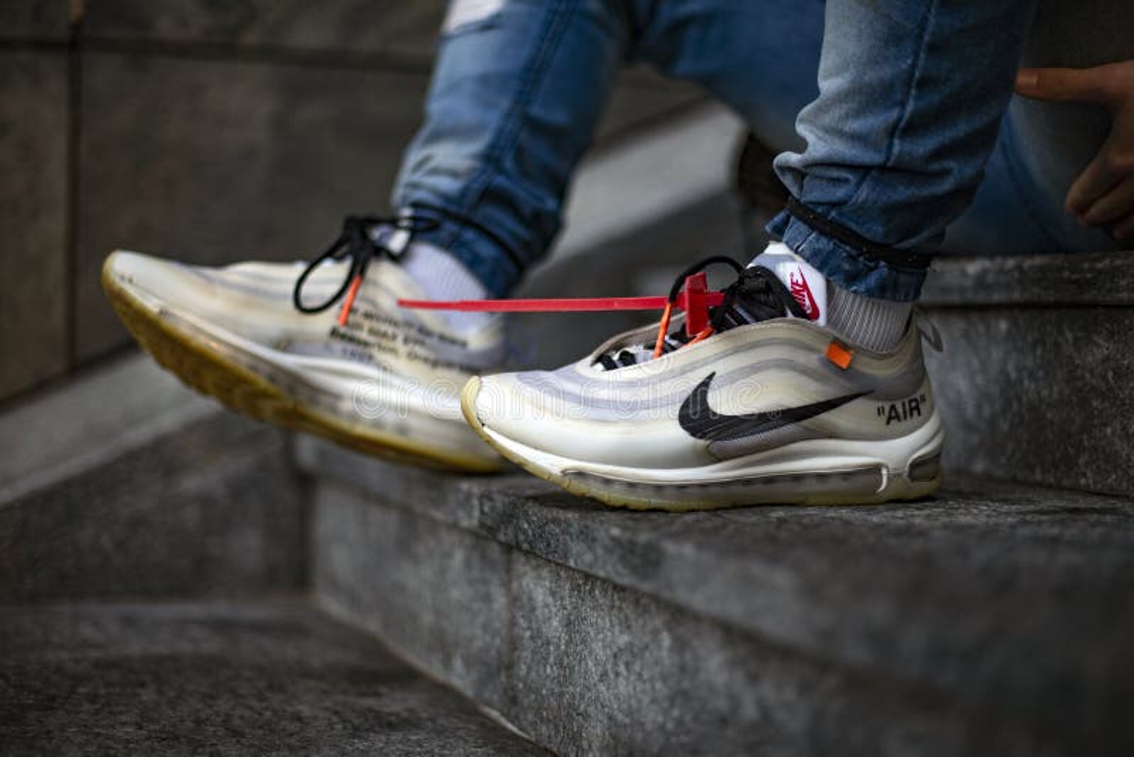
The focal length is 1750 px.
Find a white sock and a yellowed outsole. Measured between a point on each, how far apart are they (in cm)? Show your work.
White sock: at (838, 302), depth ≈ 105.9 cm
Yellowed outsole: at (635, 501), depth ≈ 104.0 cm
Difference across the image ≈ 17.1 cm
Depth difference = 105.9 - 104.0 = 1.9 cm
Distance = √(difference across the image² + depth difference²) = √(17.1² + 1.9²) = 17.2 cm
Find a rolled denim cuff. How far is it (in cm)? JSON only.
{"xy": [848, 262], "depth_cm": 104.5}
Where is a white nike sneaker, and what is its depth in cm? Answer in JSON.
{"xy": [726, 410], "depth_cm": 103.7}
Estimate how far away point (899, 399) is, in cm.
108.3
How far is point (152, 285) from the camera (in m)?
1.206
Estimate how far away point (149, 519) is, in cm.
165.9
